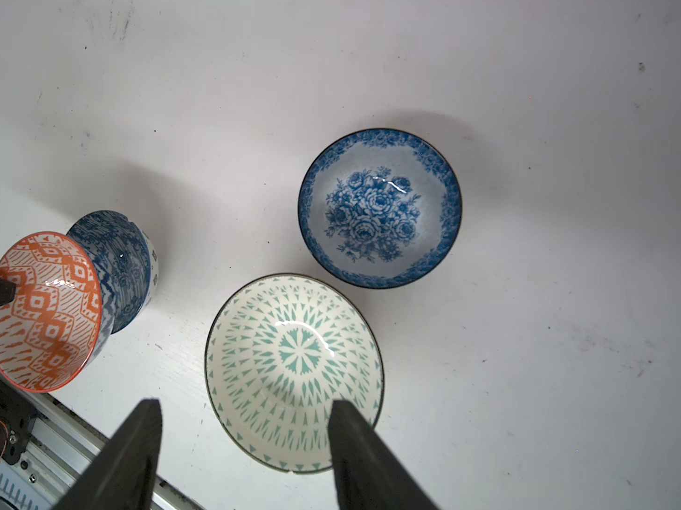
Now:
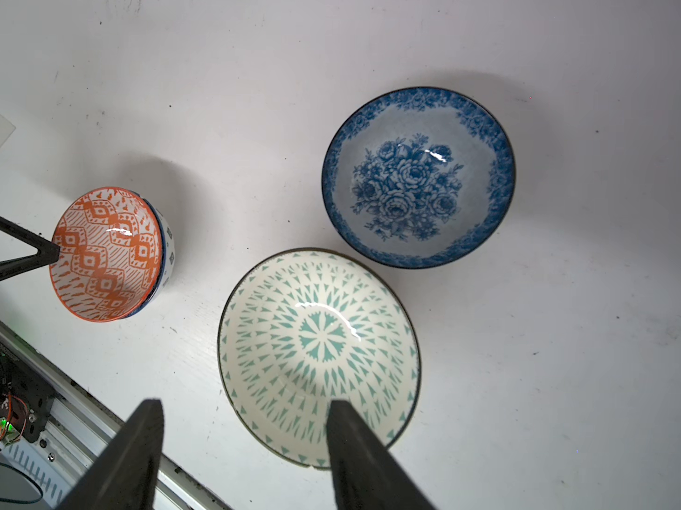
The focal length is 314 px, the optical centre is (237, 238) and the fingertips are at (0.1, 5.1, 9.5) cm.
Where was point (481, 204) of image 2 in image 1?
[436, 230]
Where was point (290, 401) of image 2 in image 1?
[271, 412]
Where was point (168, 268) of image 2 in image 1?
[151, 289]
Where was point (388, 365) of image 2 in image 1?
[358, 377]
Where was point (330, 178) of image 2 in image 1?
[305, 206]
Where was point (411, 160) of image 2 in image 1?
[377, 189]
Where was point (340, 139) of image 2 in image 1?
[314, 171]
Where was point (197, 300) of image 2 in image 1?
[182, 317]
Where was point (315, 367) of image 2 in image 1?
[294, 380]
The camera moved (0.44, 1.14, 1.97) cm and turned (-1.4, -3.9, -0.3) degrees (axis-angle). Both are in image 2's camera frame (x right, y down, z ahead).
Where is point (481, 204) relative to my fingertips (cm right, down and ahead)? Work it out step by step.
Match in image 1: (436, 230)
Lens distortion: small
Corrected for the turn = (436, 230) rotated by (1.4, 3.9, 0.3) degrees = (468, 223)
Shift in y = 223 - 204 = 19 px
Pixels from centre = 223 - 238 = -15 px
Depth = (focal length * move down - pixels from centre * move ahead) / shift = (314 * 1.14 - (-15) * 1.97) / 19 = (357.96 - (-29.55)) / 19 = 387.51 / 19 = 20.4 cm
Right of the camera = (x - centre x) * depth / focal length = (481 - 237) * 20.4 / 314 = 15.9 cm
Down from the camera = (y - centre y) * depth / focal length = (204 - 238) * 20.4 / 314 = -2.2 cm
From the fingertips = (right, down, depth) - fingertips = (15.9, -2.2, 20.4) - (0.1, 5.1, 9.5) = (15.8, -7.3, 10.9) cm
Is that point where the fingertips would close? no
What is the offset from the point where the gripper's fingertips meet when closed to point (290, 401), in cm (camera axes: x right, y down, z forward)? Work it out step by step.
Match in image 1: (271, 412)
Lens distortion: small
Corrected for the turn = (271, 412) rotated by (1.4, 3.9, 0.3) degrees = (291, 404)
Shift in y = 404 - 401 = 3 px, too small to triangulate
Depth: about 21.4 cm
Right of the camera: about 3.6 cm
Down from the camera: about 10.4 cm
From the fingertips = (right, down, depth) - fingertips = (3.6, 10.4, 21.4) - (0.1, 5.1, 9.5) = (3.5, 5.3, 11.9) cm
Is that point where the fingertips would close? no
